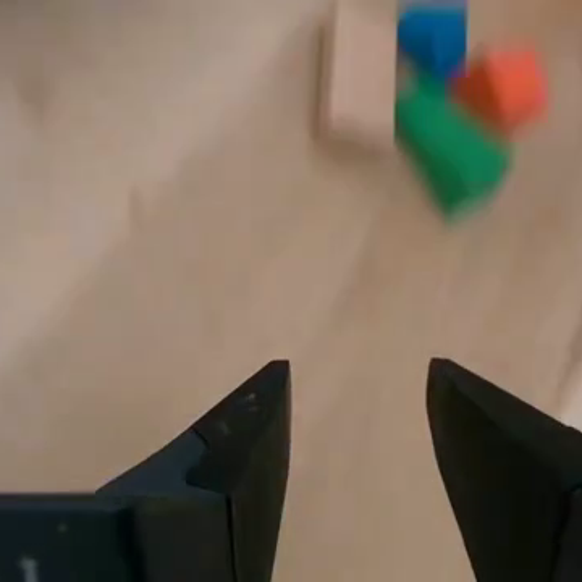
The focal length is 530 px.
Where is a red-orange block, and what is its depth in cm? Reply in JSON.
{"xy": [506, 84], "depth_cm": 21.7}
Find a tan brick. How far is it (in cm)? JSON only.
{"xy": [359, 89], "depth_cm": 20.5}
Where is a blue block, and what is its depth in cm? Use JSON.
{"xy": [432, 33], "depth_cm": 22.6}
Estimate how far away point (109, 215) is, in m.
0.172
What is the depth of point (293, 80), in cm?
20.9
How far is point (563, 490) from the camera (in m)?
0.058
